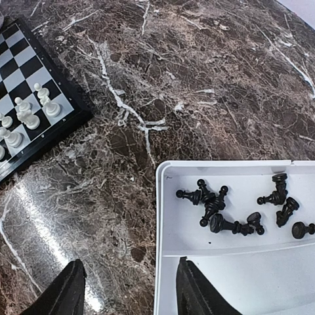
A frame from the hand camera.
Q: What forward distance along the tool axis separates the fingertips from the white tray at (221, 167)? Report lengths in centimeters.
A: 10.7 cm
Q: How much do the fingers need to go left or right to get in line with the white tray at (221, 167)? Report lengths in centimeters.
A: right by 8.2 cm
